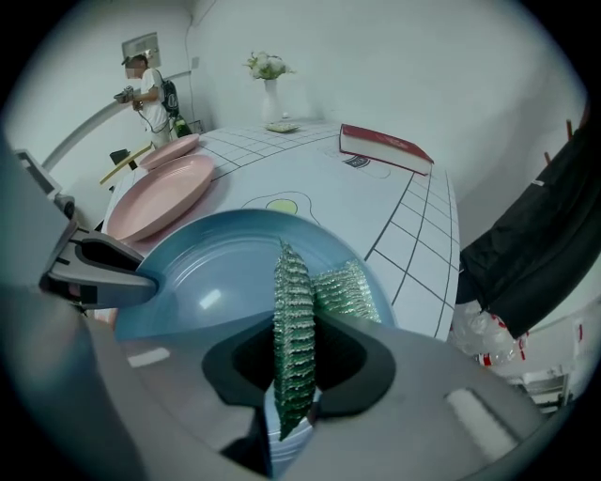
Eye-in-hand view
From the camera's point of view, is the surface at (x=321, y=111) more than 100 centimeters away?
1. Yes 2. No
2.
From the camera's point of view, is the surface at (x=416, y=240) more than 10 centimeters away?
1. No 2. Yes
2.
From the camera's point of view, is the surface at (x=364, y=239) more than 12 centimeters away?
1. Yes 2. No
1.
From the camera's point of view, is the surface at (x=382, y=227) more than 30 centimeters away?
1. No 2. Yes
1.
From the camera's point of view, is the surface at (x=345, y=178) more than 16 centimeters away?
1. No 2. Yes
2.
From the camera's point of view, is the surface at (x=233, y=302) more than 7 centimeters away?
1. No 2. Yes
2.
